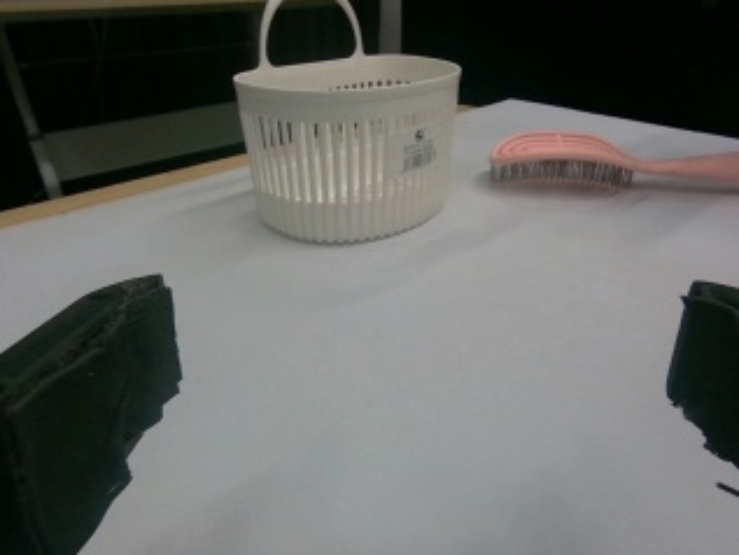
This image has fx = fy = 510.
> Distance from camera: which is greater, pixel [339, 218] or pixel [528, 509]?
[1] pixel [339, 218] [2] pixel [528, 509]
1
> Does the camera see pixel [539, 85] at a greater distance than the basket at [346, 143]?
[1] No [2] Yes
2
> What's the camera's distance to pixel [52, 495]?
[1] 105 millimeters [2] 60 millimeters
2
